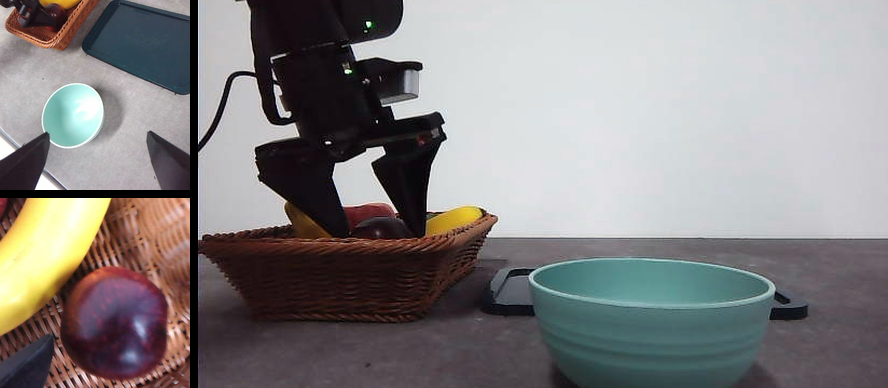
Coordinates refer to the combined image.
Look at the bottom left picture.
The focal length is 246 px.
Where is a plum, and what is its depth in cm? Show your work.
Position in the image: (115, 321)
Edges: (112, 379), (115, 267)
Apparent size = sqrt((115 - 112)**2 + (379 - 267)**2) = 112 px
True size ~ 5.7 cm
Depth = focal length * true size / apparent size = 246 * 5.7 / 112 = 12.5 cm
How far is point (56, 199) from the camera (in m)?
0.13
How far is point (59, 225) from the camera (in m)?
0.13
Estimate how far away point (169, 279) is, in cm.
17.1
